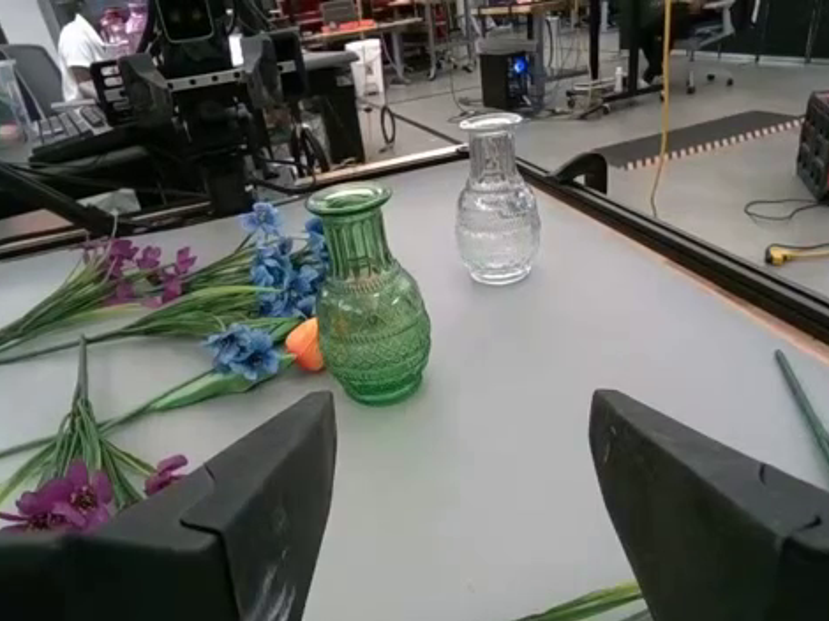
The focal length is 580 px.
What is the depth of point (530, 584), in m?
0.249
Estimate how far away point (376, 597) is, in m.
0.253
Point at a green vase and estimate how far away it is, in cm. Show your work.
Pixel: (374, 325)
Endpoints: (361, 182), (381, 405)
Size in pixels = sqrt((381 - 361)^2 + (405 - 182)^2) = 224 px
Physical size: about 13.8 cm
Distance = focal length * physical size / size in pixels = 580 * 13.8 / 224 = 35.7 cm
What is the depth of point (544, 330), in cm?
42.4
